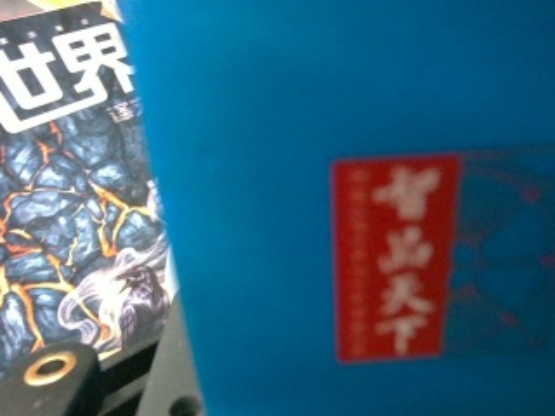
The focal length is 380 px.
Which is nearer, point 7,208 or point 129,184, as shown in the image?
point 7,208

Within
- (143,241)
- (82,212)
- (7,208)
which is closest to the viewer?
(7,208)

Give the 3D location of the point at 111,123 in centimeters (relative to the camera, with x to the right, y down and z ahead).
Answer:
(-10.4, -5.3, 24.6)

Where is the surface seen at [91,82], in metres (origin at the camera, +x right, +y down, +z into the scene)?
(-0.112, -0.076, 0.237)

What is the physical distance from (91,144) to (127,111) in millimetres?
31

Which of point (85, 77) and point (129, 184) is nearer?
point (85, 77)

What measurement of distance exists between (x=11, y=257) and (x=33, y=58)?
0.111 m

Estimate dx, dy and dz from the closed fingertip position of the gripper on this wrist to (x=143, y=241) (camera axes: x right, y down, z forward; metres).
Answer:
(-0.108, 0.016, 0.151)

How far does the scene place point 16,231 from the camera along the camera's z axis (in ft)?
0.721

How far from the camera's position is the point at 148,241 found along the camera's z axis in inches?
10.43

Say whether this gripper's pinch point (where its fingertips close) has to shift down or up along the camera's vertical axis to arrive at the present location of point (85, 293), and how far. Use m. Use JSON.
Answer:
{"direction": "down", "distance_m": 0.047}

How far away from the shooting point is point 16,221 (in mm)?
220

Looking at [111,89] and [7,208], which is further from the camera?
[111,89]

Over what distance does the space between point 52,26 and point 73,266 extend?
0.455 ft

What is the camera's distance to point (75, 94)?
0.764 feet

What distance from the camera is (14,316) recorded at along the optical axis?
8.65 inches

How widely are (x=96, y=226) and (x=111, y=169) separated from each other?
0.037 m

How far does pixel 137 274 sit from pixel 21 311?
6.4cm

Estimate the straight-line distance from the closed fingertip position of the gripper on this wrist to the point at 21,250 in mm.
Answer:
195

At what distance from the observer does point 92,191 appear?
0.243m

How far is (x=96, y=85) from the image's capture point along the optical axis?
0.783ft

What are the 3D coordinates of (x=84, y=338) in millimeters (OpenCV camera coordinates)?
(-119, 81, 242)

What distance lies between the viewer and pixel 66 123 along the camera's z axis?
231 millimetres

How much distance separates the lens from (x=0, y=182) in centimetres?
21.5

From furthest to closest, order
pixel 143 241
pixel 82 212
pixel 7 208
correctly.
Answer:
pixel 143 241 → pixel 82 212 → pixel 7 208

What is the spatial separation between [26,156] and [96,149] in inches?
1.41
